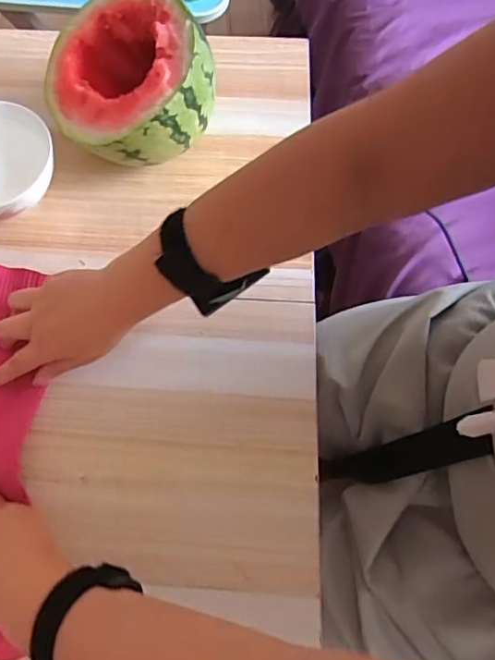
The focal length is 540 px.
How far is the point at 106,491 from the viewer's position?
465 mm

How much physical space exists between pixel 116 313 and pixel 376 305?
0.290 metres

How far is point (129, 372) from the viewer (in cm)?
49.9

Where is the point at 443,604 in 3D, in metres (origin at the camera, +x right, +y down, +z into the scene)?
(0.150, 0.211, 0.464)

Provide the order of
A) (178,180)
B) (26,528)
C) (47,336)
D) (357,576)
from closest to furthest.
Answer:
(26,528) < (47,336) < (357,576) < (178,180)

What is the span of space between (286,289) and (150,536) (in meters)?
0.252

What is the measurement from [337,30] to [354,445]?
0.578 metres

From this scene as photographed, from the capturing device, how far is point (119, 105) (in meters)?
0.472

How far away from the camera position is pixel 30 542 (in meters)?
0.374

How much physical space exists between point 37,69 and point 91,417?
0.417 meters

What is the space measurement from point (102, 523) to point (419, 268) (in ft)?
1.439

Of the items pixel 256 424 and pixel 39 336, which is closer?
pixel 39 336

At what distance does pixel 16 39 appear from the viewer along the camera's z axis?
2.015ft

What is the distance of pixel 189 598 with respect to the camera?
44.7 centimetres

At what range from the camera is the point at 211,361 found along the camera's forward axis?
0.509 metres

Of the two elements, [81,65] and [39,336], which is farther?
[81,65]

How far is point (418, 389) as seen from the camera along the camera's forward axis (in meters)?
0.503

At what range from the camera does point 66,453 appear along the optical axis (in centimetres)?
47.3

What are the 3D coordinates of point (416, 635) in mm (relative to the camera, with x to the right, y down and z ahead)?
(128, 235, 463)

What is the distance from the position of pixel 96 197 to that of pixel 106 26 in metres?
0.169

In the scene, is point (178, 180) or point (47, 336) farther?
point (178, 180)

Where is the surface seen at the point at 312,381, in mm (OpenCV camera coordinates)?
(56, 44, 508)

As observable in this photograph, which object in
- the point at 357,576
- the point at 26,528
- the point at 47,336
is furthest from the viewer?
the point at 357,576
